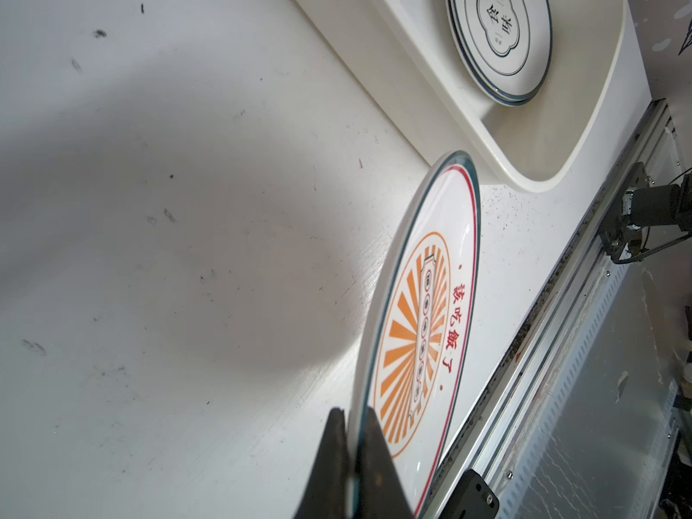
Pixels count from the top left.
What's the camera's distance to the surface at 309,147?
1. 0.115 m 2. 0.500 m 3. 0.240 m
3
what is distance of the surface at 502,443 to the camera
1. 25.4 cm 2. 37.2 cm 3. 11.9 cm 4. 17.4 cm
2
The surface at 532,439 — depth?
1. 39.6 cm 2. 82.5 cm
1
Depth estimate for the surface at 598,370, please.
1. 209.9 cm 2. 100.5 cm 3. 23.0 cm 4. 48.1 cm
4
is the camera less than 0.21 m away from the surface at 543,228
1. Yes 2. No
2
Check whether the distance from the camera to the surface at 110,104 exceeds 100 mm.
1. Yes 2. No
1
